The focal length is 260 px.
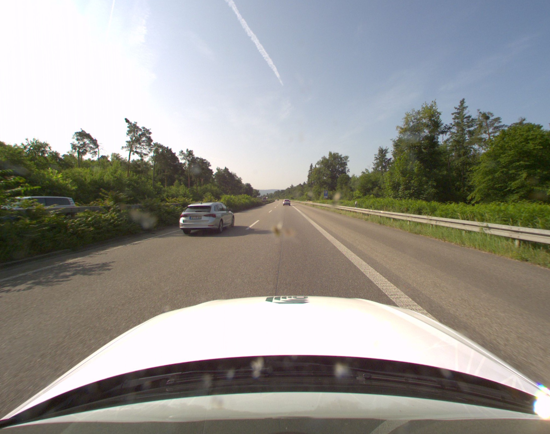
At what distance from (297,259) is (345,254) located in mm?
1372

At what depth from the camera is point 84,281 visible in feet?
17.0

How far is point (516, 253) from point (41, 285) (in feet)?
34.0

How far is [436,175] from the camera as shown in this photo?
42.6 meters

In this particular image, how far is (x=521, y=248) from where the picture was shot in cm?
628

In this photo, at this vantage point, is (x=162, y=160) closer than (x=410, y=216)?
No

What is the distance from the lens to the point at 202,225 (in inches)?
391

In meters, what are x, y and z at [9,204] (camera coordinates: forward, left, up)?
(7.54, 7.46, 0.37)

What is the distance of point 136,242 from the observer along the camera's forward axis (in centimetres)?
1001

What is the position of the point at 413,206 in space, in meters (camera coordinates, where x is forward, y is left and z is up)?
(14.17, -7.71, 0.57)

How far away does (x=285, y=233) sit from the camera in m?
11.6

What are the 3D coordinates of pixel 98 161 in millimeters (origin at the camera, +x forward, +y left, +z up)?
(80704, 54236, 17171)

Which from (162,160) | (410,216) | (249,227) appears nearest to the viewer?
(410,216)

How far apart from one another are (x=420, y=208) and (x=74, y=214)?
51.8 feet

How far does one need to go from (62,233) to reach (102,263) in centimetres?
281

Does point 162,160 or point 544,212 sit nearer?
point 544,212

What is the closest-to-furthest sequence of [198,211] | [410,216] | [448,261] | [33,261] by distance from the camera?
1. [448,261]
2. [33,261]
3. [198,211]
4. [410,216]

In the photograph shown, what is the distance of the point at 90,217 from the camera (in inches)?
396

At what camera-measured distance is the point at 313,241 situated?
9179 mm

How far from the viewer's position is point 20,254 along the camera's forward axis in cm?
706

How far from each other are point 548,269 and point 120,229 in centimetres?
1333

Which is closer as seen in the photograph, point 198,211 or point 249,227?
point 198,211

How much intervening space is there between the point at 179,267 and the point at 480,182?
4213 cm
